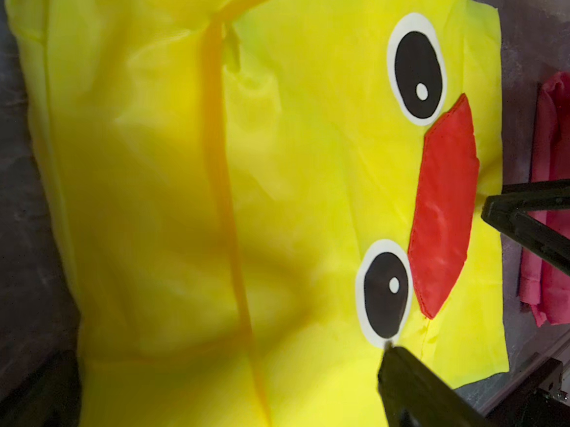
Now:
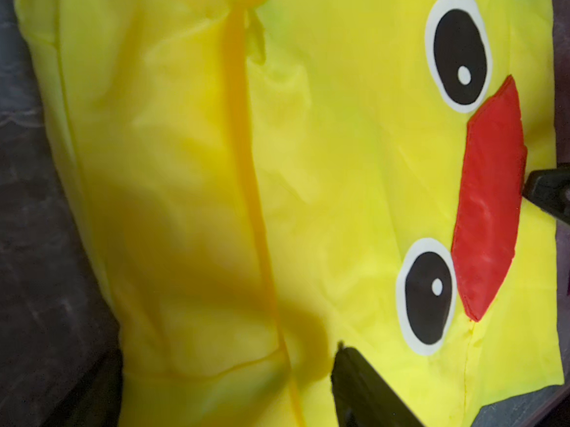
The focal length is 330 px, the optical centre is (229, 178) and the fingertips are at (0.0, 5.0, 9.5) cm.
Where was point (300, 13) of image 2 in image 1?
[274, 28]
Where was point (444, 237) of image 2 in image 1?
[401, 239]
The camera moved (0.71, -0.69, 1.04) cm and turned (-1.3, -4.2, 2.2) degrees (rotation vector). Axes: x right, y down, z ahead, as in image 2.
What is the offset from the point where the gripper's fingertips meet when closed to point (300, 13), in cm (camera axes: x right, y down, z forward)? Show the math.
Match in image 1: (274, 28)
Lens distortion: small
Without the rotation = (274, 28) rotated by (1.3, 4.2, -2.2) degrees = (293, 15)
Parallax in x = 293 - 300 = -7 px, too small to triangulate
Depth ≈ 9.8 cm
Right of the camera ≈ 2.1 cm
Down from the camera ≈ -4.6 cm
Offset = (right, down, depth) - fingertips = (2.1, -4.6, 9.8) - (0.0, 5.0, 9.5) = (2.1, -9.6, 0.3) cm
Between the fingers? no
